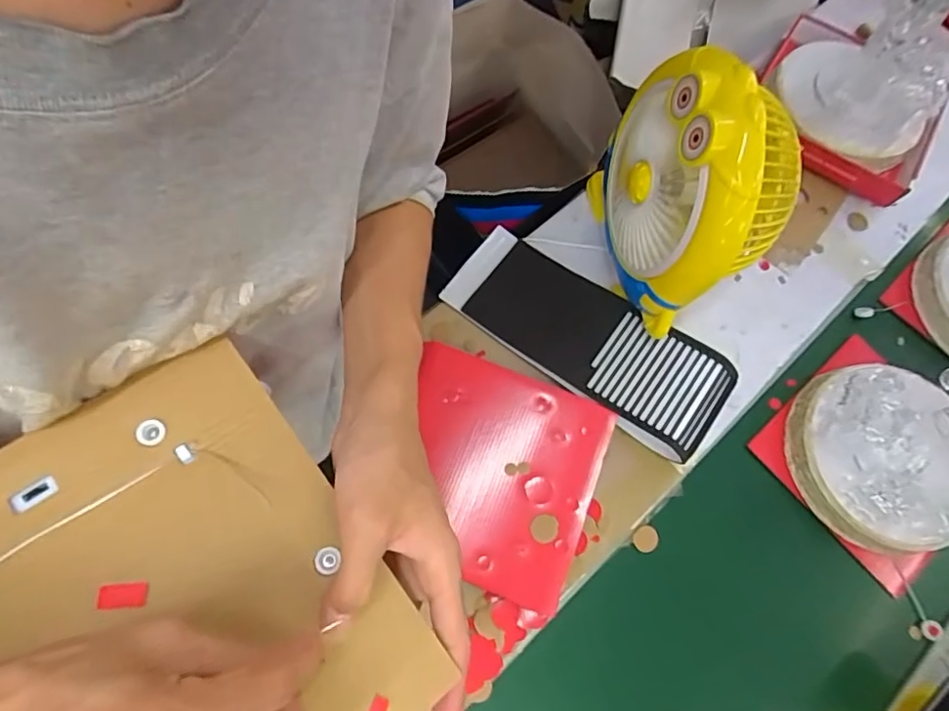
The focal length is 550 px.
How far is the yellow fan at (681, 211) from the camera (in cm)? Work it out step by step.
Opposite edges: (607, 250), (784, 106)
Physical size ≈ 23.8 cm
Apparent size = √((784 − 607)² + (250 − 106)²) = 228 px
Distance from the camera = focal length × physical size / apparent size = 550 × 23.8 / 228 = 57.4 cm
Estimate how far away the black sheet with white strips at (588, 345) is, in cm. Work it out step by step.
Opposite edges: (467, 259), (713, 423)
Physical size ≈ 35.3 cm
Apparent size = √((713 − 467)² + (423 − 259)²) = 296 px
Distance from the camera = focal length × physical size / apparent size = 550 × 35.3 / 296 = 65.6 cm
